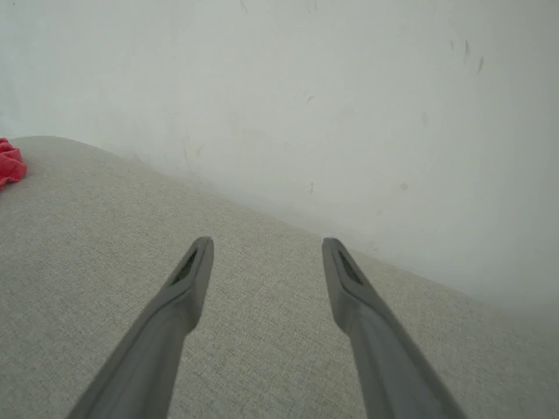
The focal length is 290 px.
Tell me if pixel <514, 191> is farther away than the pale wall at pixel <305, 87>. (Y/N) N.
Which one is more distant from the lens: pixel <46, 31> or pixel <250, 294>? Pixel <46, 31>.
Pixel <441, 262> or pixel <131, 82>, which one's closer? Pixel <441, 262>.
the depth at pixel <541, 68>? 27.1 cm.
